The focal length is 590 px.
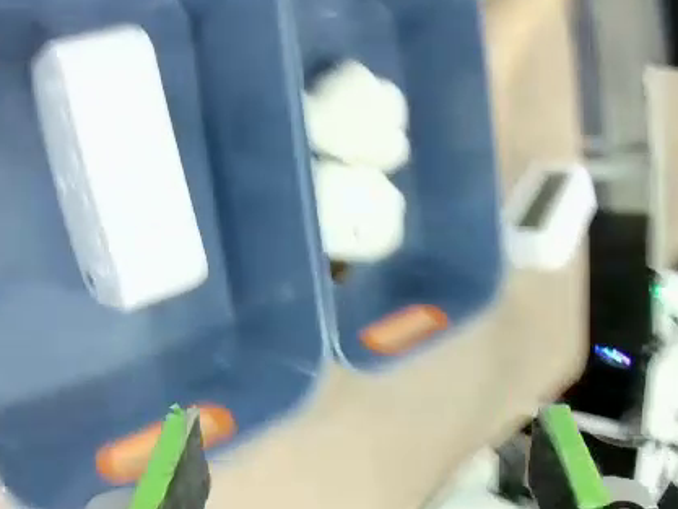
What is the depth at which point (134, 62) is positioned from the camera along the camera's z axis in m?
0.255

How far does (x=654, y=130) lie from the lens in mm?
1528

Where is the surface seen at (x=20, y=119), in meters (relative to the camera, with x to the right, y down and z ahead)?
(-0.175, -0.075, 0.286)

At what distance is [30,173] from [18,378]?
4.55 inches

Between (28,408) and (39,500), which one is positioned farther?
(28,408)

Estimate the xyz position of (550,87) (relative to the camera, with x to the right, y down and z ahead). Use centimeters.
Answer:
(27.4, -21.8, 71.1)

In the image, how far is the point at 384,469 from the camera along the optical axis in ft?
1.764

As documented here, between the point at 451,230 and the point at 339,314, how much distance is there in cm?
12.2

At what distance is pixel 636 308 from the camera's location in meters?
1.765

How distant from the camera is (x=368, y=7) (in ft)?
1.494

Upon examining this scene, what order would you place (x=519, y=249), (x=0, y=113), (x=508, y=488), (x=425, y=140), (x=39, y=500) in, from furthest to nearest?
(x=508, y=488) > (x=519, y=249) > (x=425, y=140) > (x=0, y=113) > (x=39, y=500)

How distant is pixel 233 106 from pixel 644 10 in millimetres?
3963

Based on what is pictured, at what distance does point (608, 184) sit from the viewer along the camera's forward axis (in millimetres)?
2227

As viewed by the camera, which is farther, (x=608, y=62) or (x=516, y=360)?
(x=608, y=62)

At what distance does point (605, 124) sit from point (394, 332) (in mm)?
3007

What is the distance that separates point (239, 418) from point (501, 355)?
0.426 metres

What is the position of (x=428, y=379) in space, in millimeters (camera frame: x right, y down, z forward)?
(89, 124, 572)

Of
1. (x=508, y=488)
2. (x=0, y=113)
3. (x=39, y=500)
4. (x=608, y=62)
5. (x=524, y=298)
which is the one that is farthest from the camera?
(x=608, y=62)

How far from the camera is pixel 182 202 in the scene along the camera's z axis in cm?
28.2

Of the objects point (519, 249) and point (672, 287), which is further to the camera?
point (672, 287)

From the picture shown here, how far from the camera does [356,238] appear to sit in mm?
412

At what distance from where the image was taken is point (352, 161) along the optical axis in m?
0.407

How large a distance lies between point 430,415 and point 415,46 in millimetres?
357
